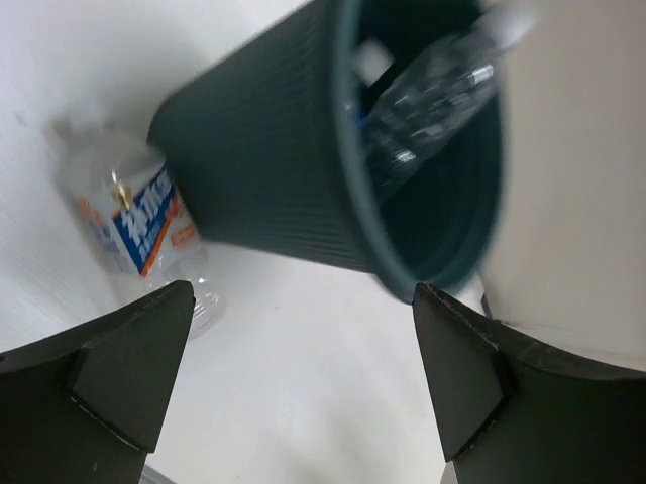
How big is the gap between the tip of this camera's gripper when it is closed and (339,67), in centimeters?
9.5

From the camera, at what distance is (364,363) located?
612 millimetres

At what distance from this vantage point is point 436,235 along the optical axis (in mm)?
329

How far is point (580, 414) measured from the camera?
5.4 centimetres

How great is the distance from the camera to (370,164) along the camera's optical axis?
329 millimetres

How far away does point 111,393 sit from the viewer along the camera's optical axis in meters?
0.093

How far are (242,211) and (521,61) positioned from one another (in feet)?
1.838

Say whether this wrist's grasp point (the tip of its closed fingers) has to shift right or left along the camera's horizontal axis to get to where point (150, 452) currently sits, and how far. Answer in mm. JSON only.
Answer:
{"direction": "left", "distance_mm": 44}

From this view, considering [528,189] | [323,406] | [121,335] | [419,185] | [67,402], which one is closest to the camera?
[67,402]

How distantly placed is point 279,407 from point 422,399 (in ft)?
1.279

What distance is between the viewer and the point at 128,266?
29.2 cm

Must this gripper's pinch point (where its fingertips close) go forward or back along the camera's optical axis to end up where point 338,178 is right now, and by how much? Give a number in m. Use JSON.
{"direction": "forward", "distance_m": 0.028}

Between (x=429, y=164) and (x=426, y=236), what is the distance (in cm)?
7.1

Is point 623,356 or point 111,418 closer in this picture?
point 111,418

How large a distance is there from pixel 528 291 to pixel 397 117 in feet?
2.651

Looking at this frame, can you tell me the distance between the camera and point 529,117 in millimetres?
658

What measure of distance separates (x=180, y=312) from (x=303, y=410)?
1.377 ft

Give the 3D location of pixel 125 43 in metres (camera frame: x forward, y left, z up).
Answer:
(0.336, 0.163, 0.173)

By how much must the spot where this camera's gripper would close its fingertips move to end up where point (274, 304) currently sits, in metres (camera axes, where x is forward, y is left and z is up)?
(0.320, 0.043, -0.052)

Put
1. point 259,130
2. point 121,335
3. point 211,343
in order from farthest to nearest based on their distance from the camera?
point 211,343 > point 259,130 > point 121,335

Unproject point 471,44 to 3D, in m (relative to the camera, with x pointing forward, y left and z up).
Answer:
(0.278, -0.111, 0.142)

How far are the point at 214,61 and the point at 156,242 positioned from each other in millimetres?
214

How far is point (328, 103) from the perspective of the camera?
16.8cm

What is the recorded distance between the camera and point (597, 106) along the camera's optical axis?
0.594 meters

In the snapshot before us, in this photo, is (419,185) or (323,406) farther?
(323,406)

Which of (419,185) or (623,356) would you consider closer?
(419,185)

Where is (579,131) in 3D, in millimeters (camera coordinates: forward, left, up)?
(632, -426, 184)
